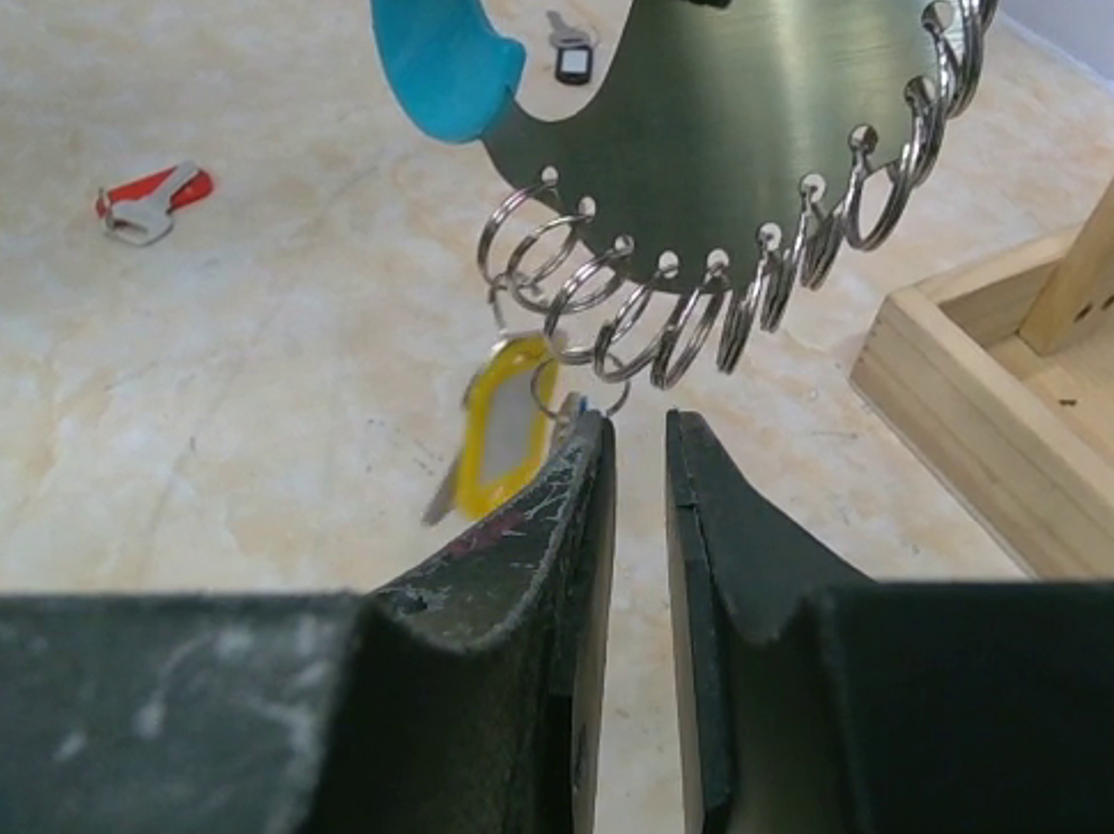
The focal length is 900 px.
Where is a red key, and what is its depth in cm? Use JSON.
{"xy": [152, 198], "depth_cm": 38.8}
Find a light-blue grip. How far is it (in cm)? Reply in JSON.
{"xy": [428, 26], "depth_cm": 15.6}
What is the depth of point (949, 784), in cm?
3.0
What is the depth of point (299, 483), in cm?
30.3
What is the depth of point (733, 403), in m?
0.36
